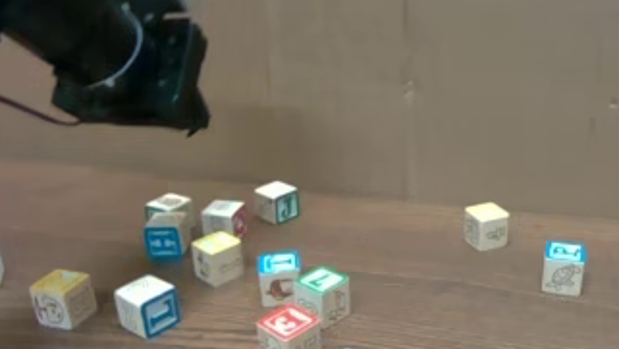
Scanning the image column by column from right to left, which do you reach first, the white-and-blue cube at (x=149, y=301) or the red-faced cube at (x=290, y=326)?
Answer: the red-faced cube
In standard image coordinates, is the x value of the white-and-blue cube at (x=149, y=301) less than half the image width?
Answer: yes
